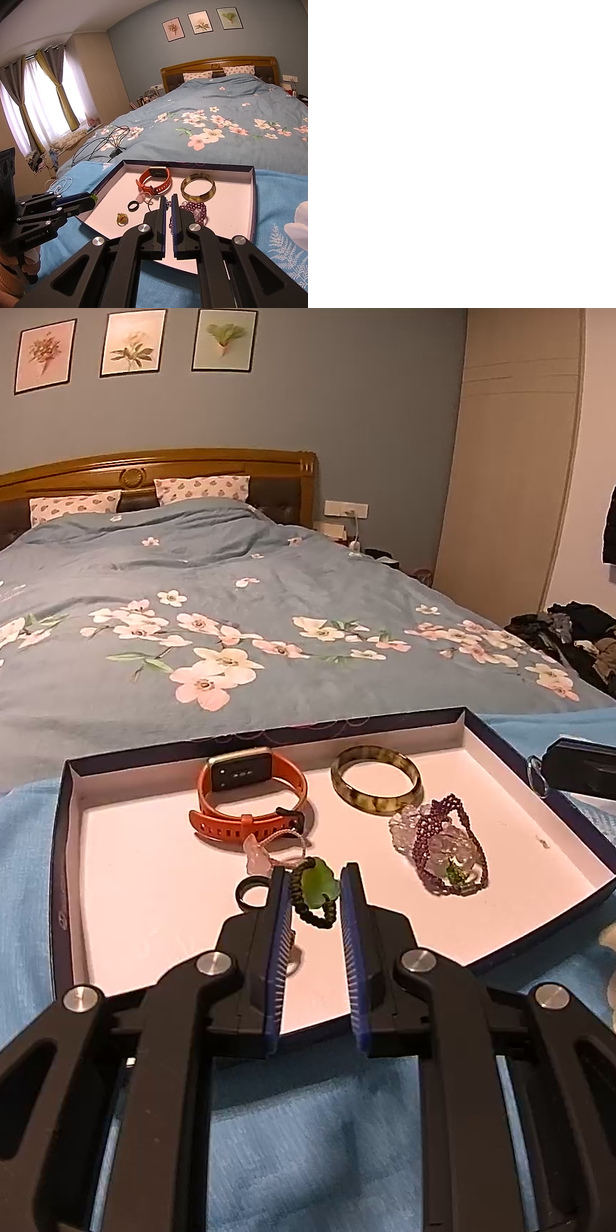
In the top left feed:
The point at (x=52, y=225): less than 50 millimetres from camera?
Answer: No.
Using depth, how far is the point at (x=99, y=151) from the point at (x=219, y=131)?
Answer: 669 millimetres.
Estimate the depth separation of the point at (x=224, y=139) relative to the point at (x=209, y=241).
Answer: 417 millimetres.
